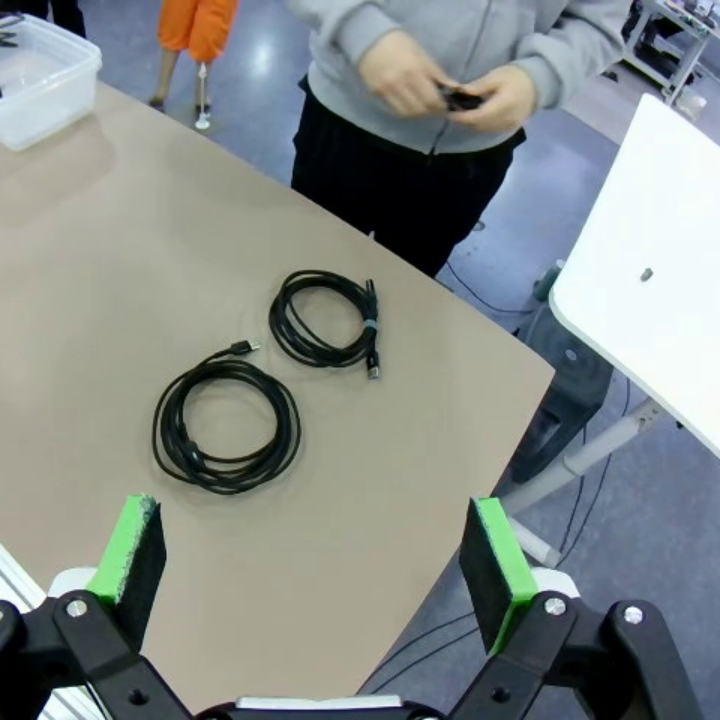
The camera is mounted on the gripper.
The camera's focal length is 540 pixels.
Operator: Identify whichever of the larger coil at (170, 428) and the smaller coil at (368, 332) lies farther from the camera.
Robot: smaller coil
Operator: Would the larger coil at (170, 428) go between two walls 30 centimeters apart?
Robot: yes
